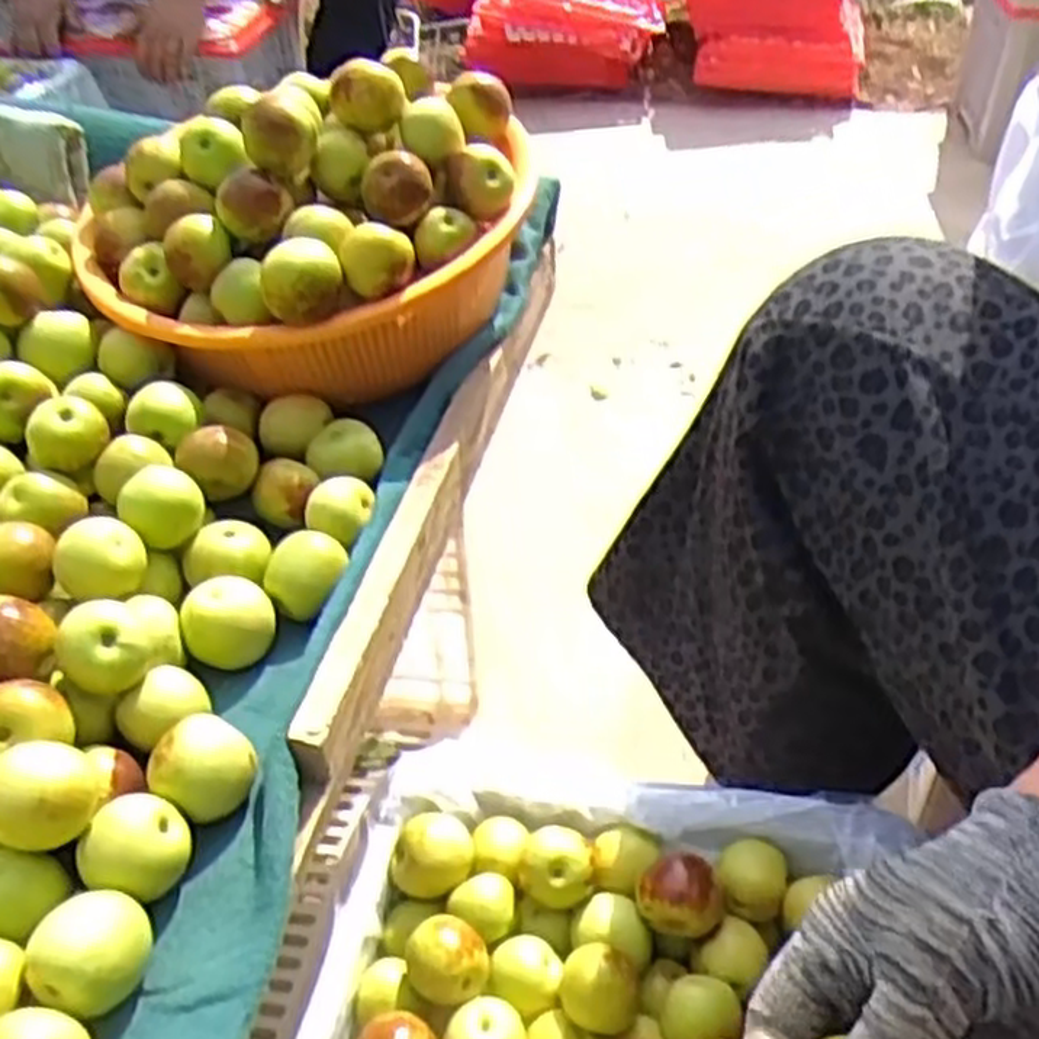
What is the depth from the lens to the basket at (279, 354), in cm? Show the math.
Edges: (76, 281), (537, 187)
Actual span across the line of sight ≈ 26.3 cm
Span in the image = √((537 - 76)² + (281 - 187)²) = 470 px
Focal length ≈ 1040 px
Distance = focal length × actual span / span in the image = 1040 × 26.3 / 470 = 58.2 cm
